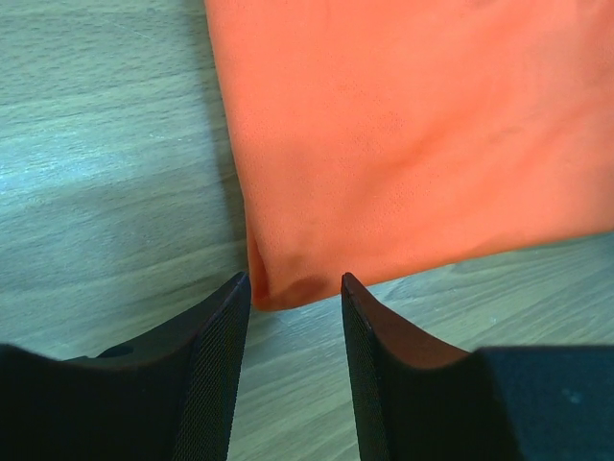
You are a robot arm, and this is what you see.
pixel (558, 132) distance to camera = 0.212 m.
depth at pixel (526, 376) = 0.032 m.
pixel (129, 99) distance from lens = 0.140 m.
pixel (88, 230) depth from viewpoint = 0.139 m.
pixel (454, 342) distance from lens = 0.215 m.
more distant of pixel (229, 63) / pixel (508, 145) = Pixel (508, 145).
d(pixel (454, 342), pixel (229, 63)) = 0.185 m.
